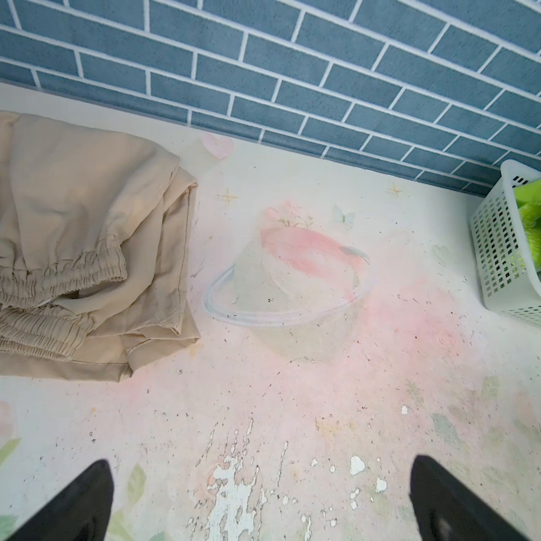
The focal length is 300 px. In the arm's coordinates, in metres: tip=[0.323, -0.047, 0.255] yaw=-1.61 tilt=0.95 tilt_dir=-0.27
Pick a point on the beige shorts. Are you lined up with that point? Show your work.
Beige shorts: at (50, 244)
Spot straight below the gripper: (181, 457)
Offset right in the image ~ -0.154 m
Offset up in the image ~ 0.186 m
Image right, in the arm's axes = (cos(yaw), sin(yaw)) = (cos(-1.61), sin(-1.61)) = (-0.039, -0.999)
Image up, in the arm's axes = (-sin(yaw), cos(yaw)) = (0.999, -0.039)
Move = offset right * image right + offset up * image up = -0.154 * (-0.039, -0.999) + 0.186 * (0.999, -0.039) = (0.192, 0.147) m
Goal = tip + move = (0.323, -0.047) + (0.192, 0.147) = (0.515, 0.100) m
Distance to move = sqrt(0.192**2 + 0.147**2) = 0.242 m
Lined up (within 0.02 m)? 0.242 >= 0.02, so no
